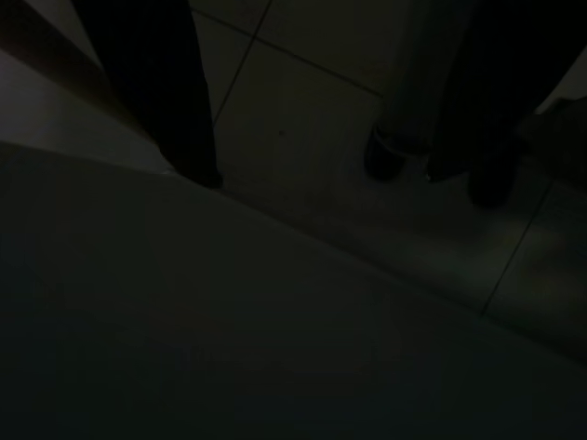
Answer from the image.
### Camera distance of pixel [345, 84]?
Roughly 617 mm.

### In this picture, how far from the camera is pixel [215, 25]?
Roughly 648 mm.

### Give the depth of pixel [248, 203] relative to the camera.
Roughly 641 mm.

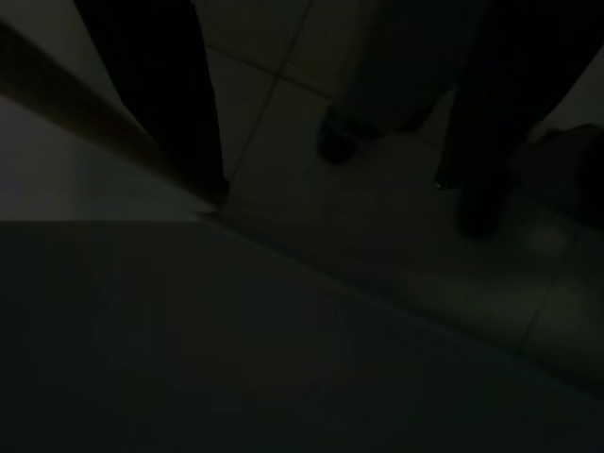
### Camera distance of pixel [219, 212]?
Roughly 633 mm.

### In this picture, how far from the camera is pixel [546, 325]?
Roughly 614 mm.

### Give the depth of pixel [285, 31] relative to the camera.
Roughly 604 mm.

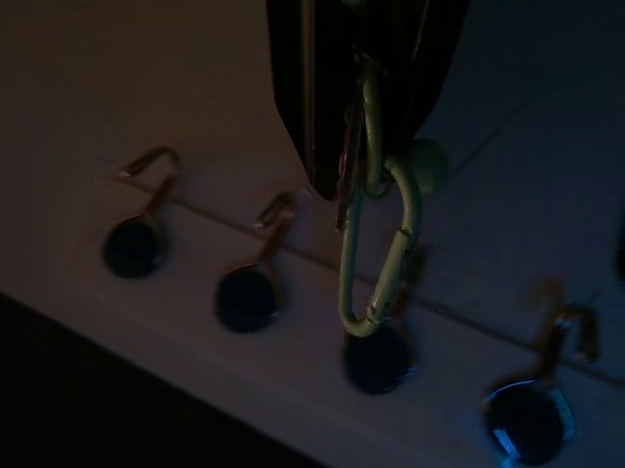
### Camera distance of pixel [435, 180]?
Roughly 82 mm.

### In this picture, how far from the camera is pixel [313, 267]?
Roughly 131 mm.

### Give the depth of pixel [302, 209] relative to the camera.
Roughly 134 mm.

